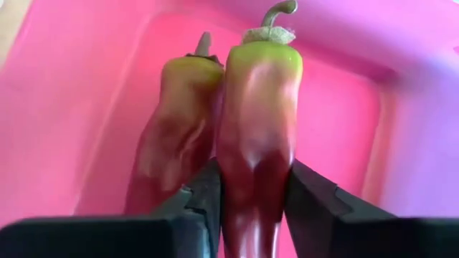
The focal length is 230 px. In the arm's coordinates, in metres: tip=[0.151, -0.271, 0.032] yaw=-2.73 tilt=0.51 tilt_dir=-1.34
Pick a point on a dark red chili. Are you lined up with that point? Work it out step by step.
Dark red chili: at (258, 122)
Going straight down, the gripper lands at: (252, 169)
Error right in the image: about -0.003 m
Error up in the image: about 0.018 m
Image right, in the arm's axes = (cos(yaw), sin(yaw)) = (cos(-2.73), sin(-2.73)) = (-0.916, -0.400)
Image up, in the arm's axes = (-sin(yaw), cos(yaw)) = (0.400, -0.916)
Move = error right * image right + error up * image up = -0.003 * (-0.916, -0.400) + 0.018 * (0.400, -0.916) = (0.010, -0.015) m
Goal = tip + move = (0.151, -0.271) + (0.010, -0.015) = (0.161, -0.286) m
Distance to move = sqrt(0.010^2 + (-0.015)^2) = 0.018 m
Lined up (within 0.02 m)? 0.018 < 0.02, so yes
